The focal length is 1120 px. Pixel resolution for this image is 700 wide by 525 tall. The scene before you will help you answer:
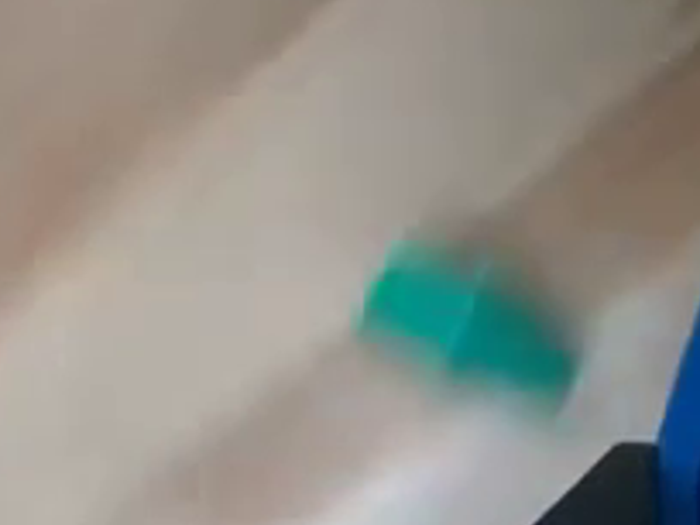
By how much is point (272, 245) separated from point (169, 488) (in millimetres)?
40

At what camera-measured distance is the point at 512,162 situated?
12.5 centimetres

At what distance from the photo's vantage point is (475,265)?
0.429ft

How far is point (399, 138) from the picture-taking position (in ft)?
0.42

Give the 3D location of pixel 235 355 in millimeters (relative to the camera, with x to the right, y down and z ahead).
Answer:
(-13, 12, 148)

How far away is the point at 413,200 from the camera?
5.17 inches

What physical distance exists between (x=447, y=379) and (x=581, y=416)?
17 millimetres

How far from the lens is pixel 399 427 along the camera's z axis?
0.14 m

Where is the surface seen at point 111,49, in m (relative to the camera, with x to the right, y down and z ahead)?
(-0.026, -0.024, 0.140)

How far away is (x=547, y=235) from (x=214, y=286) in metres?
0.04

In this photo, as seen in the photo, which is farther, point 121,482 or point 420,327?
point 121,482

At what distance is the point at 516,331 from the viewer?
126mm

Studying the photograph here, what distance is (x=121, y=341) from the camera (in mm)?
153

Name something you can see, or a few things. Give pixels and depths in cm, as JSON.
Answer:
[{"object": "tiny green eraser", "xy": [468, 324], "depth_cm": 12.5}]

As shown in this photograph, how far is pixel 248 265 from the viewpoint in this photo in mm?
142

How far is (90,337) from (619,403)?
68mm
